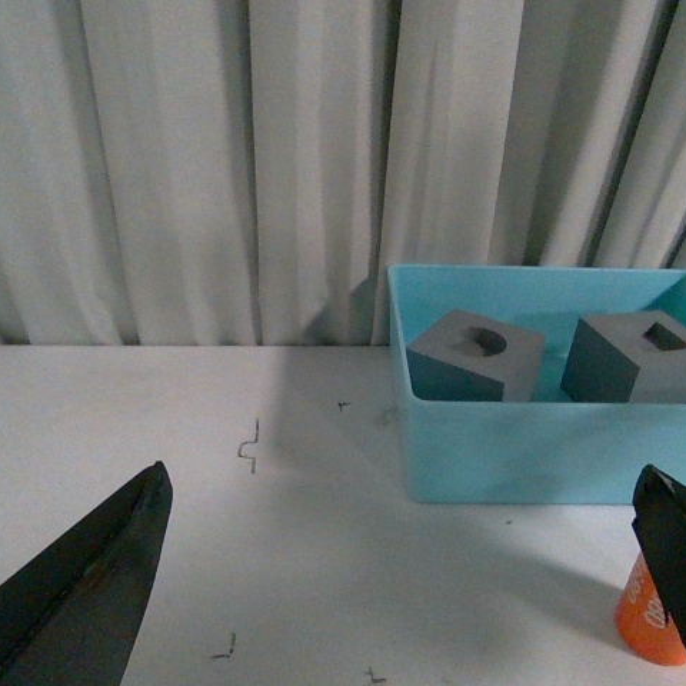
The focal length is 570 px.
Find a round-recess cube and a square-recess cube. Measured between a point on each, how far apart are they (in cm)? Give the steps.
Round-recess cube: at (475, 358), depth ≈ 45.8 cm
Square-recess cube: at (646, 358), depth ≈ 46.5 cm
Difference in the image plane ≈ 14.3 cm
Depth difference = 46.5 - 45.8 = 0.7 cm
Total distance = √(difference in the image plane² + depth difference²) = √(14.3² + 0.7²) = 14.3 cm
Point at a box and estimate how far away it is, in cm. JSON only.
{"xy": [568, 443], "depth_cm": 39.8}
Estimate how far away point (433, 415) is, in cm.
38.3
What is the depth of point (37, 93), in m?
0.477
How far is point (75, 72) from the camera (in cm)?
47.9
